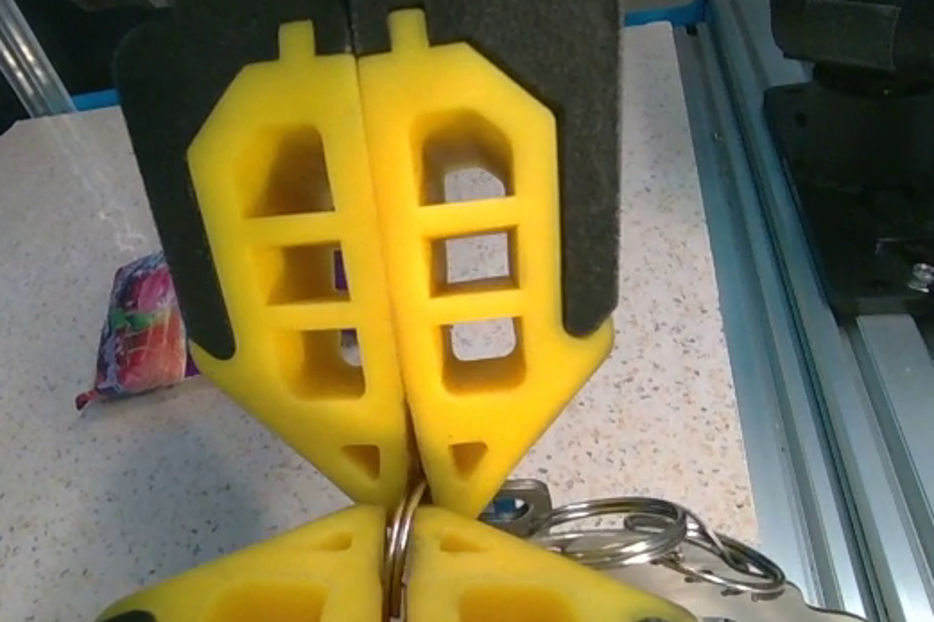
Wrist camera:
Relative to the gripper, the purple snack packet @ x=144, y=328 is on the left.
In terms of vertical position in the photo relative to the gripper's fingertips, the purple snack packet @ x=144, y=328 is further up.
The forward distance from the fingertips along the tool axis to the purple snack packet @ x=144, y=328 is 0.264m.
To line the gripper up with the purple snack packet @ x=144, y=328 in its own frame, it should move 0.140m to the left and 0.123m down.
